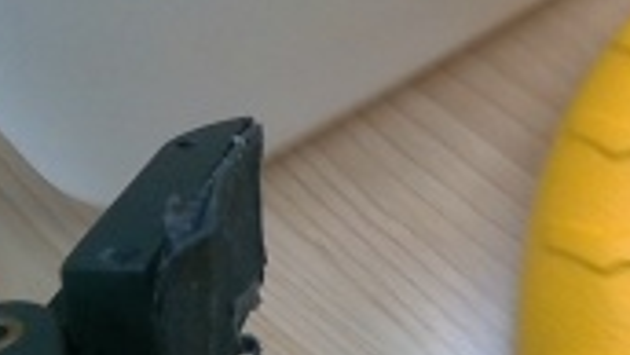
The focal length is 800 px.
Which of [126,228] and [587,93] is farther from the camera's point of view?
[587,93]

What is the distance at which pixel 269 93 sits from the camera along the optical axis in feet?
0.641

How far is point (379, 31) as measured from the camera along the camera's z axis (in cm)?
19.7

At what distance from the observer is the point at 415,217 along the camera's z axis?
0.678 feet

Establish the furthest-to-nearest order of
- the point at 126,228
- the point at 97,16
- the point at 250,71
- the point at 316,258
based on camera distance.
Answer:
the point at 316,258 → the point at 250,71 → the point at 97,16 → the point at 126,228

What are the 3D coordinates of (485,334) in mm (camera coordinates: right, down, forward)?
(41, 37, 187)

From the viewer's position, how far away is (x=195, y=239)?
7.9cm

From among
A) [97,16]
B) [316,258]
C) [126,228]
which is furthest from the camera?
[316,258]

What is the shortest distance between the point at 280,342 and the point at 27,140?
2.89 inches

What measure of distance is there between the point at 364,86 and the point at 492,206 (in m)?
0.047

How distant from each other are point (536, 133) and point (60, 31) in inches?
4.87

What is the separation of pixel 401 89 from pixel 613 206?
0.088 m

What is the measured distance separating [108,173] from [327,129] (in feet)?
0.203

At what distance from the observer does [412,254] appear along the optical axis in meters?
0.201

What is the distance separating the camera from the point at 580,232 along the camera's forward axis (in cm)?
15.4

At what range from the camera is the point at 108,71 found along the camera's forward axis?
0.548 feet

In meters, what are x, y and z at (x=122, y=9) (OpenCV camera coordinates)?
(-0.036, -0.032, 0.156)

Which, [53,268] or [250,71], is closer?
[250,71]

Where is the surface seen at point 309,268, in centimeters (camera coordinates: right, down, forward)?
(-0.1, 2.3, 20.5)

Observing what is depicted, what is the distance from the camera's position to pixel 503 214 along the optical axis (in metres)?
0.203

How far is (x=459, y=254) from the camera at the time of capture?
7.84 inches

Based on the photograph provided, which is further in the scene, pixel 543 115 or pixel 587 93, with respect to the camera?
pixel 543 115

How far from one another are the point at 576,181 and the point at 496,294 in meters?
0.043
